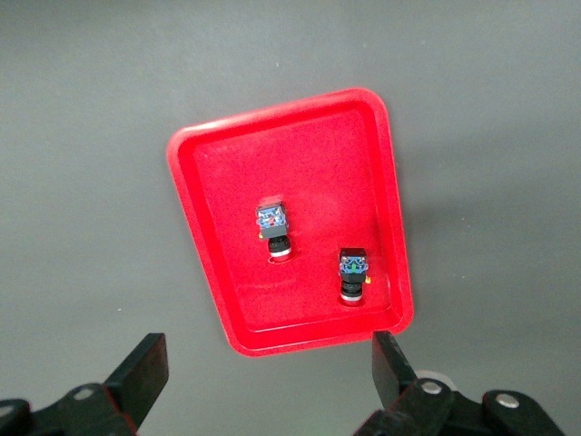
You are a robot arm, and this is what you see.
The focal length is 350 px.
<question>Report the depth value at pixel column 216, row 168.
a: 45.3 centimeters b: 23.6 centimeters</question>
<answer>a</answer>
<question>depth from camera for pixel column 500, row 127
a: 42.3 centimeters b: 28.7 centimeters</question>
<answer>a</answer>
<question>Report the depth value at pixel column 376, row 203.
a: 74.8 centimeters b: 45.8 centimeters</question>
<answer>b</answer>
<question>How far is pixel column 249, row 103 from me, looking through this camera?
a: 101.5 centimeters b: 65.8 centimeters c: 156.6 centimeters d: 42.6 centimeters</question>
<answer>d</answer>
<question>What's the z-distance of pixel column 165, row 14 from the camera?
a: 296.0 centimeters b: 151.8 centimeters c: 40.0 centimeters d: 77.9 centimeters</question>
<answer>c</answer>
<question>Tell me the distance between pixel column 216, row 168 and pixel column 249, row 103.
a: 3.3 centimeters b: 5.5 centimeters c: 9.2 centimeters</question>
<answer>c</answer>
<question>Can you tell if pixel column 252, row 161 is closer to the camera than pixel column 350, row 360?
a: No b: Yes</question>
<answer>b</answer>
